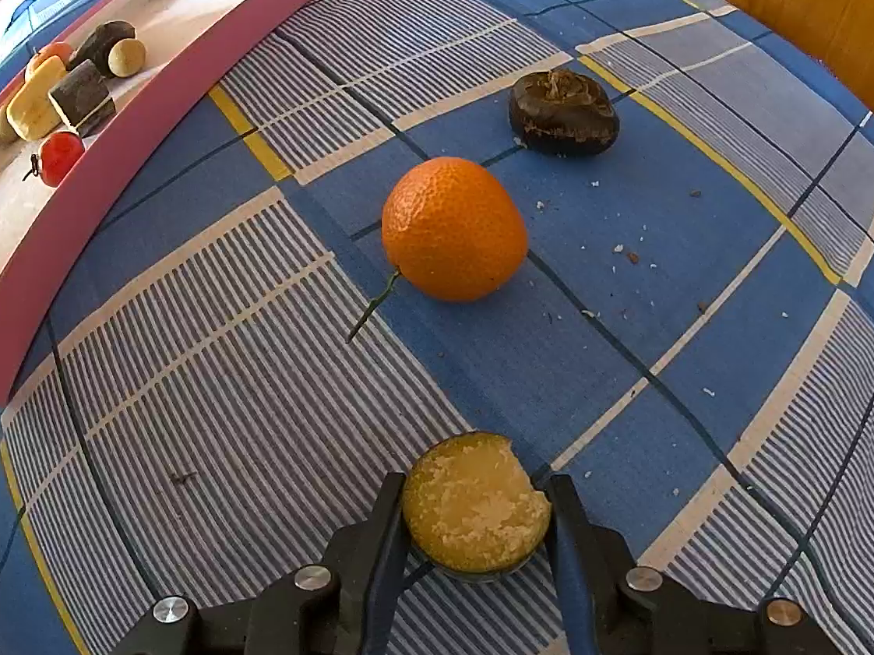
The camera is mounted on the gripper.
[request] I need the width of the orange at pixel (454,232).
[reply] ~1.6 inches
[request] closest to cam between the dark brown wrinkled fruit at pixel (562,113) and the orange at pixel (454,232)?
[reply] the orange
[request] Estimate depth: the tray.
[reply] ~8.6 inches
